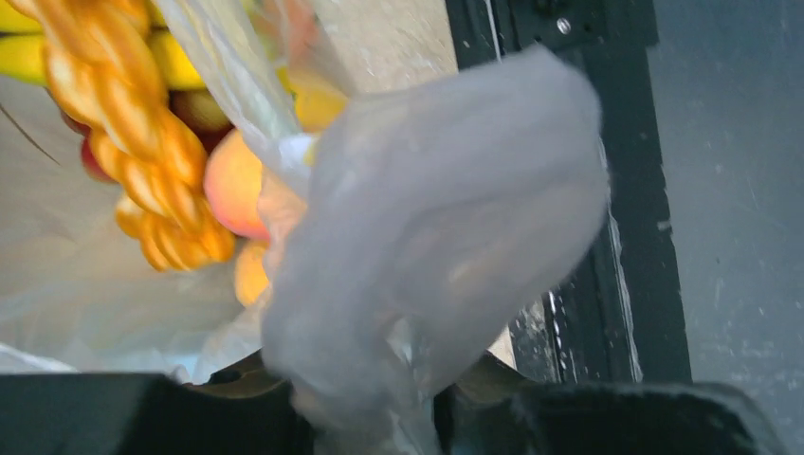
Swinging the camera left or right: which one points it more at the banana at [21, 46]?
left
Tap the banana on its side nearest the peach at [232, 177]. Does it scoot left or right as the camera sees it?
left
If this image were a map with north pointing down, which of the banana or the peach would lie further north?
the peach
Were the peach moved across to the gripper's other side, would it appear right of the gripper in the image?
yes
